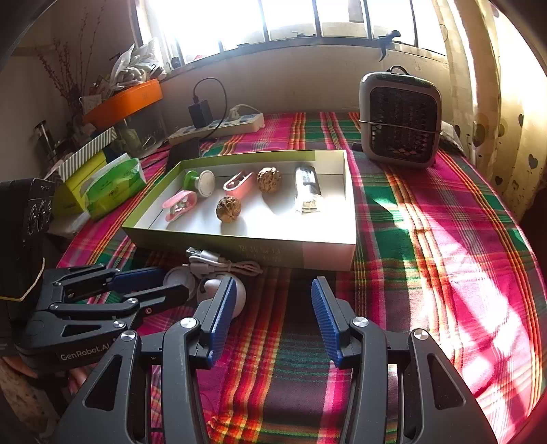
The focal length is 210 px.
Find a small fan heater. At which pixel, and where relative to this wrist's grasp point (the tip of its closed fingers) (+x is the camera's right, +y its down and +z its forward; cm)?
(399, 119), offset (16.3, -17.8, 7.7)

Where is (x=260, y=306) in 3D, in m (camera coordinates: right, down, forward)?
(-0.009, 0.060, 0.154)

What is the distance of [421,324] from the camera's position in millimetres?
115

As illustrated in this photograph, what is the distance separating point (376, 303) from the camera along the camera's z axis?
138 millimetres

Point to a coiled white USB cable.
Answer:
[223,265]

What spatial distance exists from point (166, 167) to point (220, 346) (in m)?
0.381

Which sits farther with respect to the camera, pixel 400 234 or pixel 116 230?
pixel 116 230

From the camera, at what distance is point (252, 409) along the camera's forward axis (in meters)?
0.098

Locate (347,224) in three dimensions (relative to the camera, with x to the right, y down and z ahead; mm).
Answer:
(73, -5, 195)

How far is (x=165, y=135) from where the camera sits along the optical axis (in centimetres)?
60.1

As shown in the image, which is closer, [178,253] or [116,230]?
[178,253]

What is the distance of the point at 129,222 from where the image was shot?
0.686 feet

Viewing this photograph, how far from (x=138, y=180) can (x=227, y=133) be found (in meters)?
0.226

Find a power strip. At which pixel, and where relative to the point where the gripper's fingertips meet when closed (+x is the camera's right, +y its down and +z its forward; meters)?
[222,130], offset (-0.118, -0.265, 0.311)

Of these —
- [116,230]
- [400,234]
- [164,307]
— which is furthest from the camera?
[116,230]

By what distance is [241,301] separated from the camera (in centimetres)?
14.3

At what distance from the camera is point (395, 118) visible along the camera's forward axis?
0.685 feet

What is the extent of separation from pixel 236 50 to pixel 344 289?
0.631 meters

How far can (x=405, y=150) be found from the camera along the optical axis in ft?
0.752

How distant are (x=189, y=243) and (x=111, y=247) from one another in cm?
16.7
